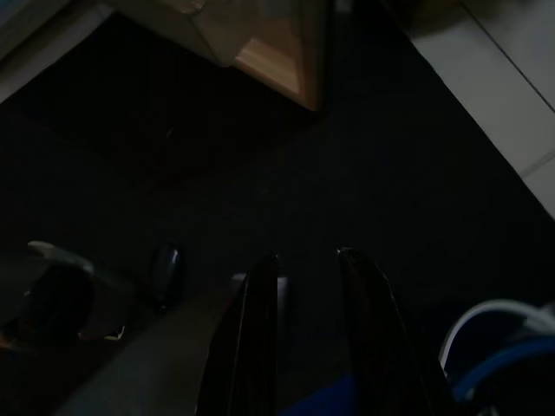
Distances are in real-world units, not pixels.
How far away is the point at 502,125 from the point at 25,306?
76.3cm

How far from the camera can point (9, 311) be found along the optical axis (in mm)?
313

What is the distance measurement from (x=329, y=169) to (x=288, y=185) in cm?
8.3

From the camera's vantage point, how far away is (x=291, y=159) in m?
0.651

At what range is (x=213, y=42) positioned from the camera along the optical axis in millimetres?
446

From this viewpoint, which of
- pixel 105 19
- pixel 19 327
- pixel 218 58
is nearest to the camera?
pixel 19 327

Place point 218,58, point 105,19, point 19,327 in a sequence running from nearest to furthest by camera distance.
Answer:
point 19,327, point 218,58, point 105,19

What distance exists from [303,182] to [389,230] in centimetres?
17.8

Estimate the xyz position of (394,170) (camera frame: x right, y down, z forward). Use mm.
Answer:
(213, -62, 642)

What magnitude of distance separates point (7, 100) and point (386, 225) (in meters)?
0.815

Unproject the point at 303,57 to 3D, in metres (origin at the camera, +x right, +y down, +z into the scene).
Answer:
(0.033, -0.194, 0.463)

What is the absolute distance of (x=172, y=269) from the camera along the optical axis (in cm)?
63.1

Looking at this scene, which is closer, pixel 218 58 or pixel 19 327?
pixel 19 327

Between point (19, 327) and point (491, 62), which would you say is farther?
point (491, 62)

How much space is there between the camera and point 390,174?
0.641m

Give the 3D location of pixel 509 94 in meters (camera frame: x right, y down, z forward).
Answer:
(0.432, -0.204, 0.649)

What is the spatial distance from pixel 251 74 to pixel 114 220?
37.3 centimetres

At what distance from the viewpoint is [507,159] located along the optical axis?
0.637 m

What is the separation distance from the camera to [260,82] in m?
0.655

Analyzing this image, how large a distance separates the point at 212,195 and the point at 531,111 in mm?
610

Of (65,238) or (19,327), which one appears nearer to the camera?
(19,327)

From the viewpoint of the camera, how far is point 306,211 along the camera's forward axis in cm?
64.3

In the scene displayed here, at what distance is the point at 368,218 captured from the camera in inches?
24.97
